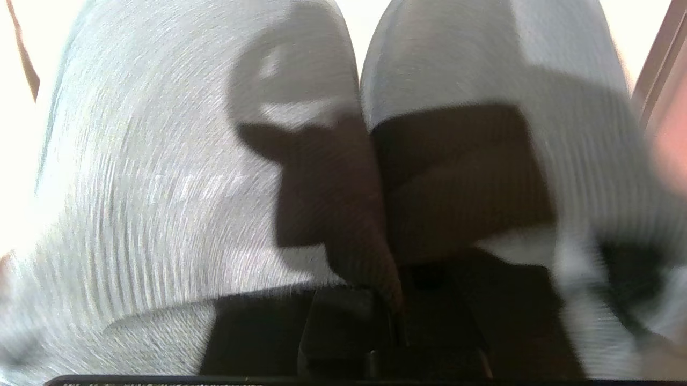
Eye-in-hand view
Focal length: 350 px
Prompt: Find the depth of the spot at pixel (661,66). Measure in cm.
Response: Approximately 37.1 cm

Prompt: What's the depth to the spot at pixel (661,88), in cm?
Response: Approximately 37.2 cm

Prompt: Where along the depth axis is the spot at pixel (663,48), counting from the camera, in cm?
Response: Approximately 37.0 cm

